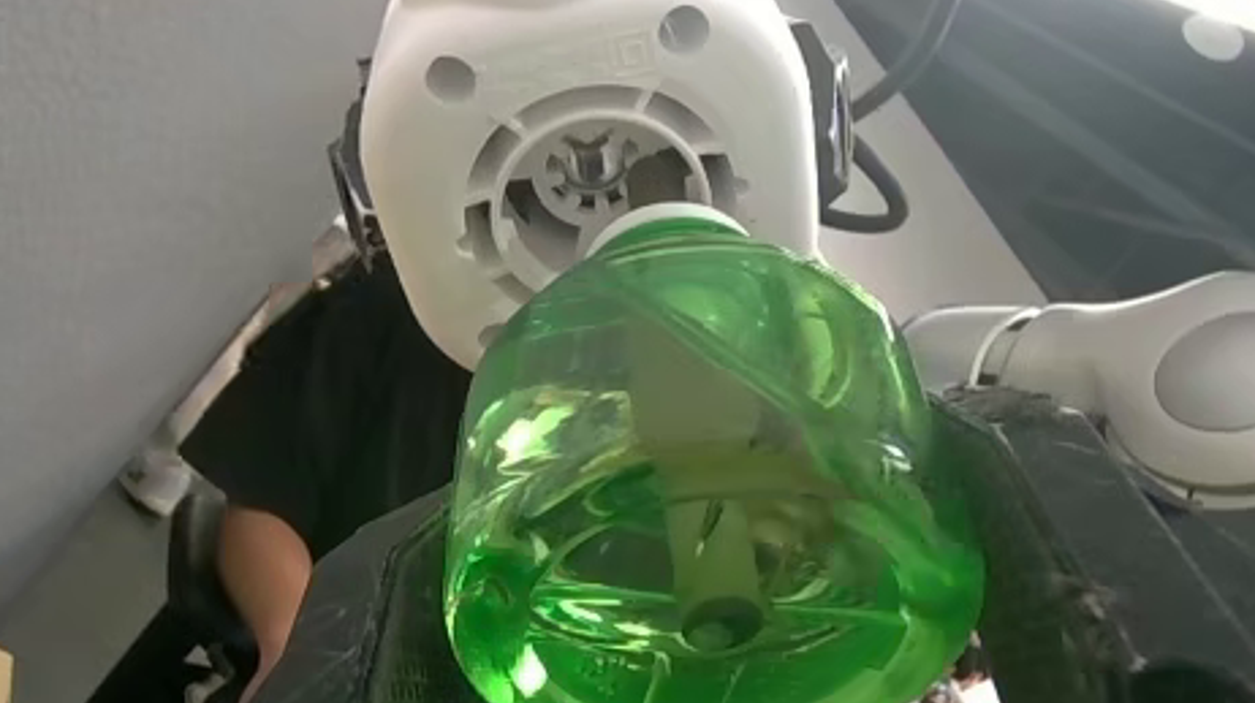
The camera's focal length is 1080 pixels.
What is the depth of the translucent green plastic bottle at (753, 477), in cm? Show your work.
Actual size ≈ 4.1 cm
Edges: (446, 583), (926, 418)
Size in the image = sqrt((926 - 446)^2 + (583 - 418)^2) = 508 px
Depth = focal length * actual size / size in the image = 1080 * 4.1 / 508 = 8.7 cm
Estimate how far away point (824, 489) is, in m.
0.081
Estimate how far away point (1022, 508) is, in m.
0.076
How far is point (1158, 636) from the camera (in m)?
0.064
